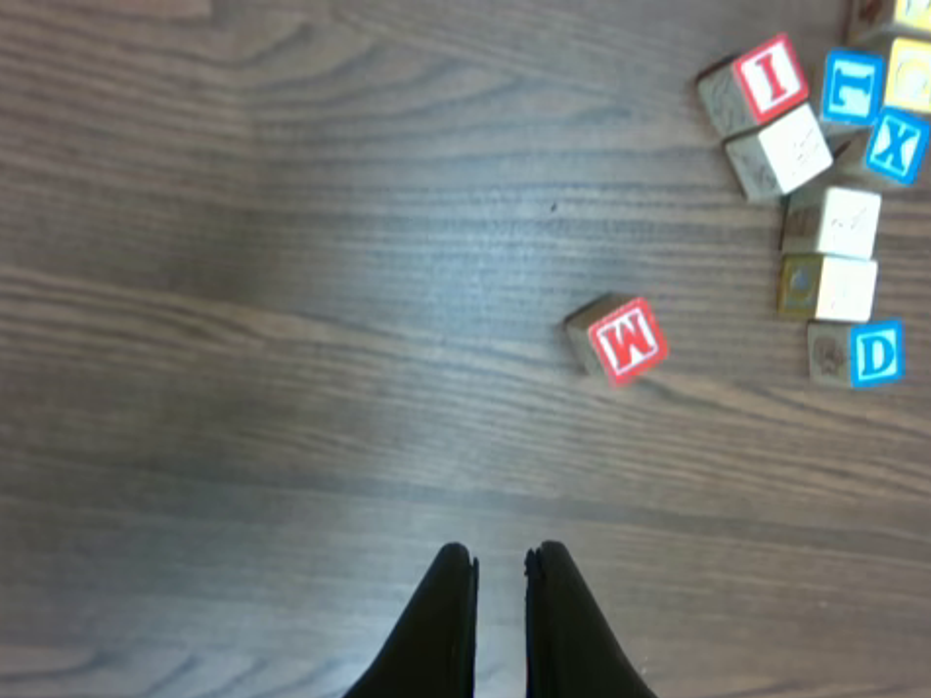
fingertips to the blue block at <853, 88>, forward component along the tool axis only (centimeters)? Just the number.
24.0

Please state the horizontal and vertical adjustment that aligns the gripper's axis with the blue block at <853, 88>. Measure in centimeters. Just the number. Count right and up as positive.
(+16.4, +5.4)

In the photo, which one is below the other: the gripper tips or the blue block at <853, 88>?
the gripper tips

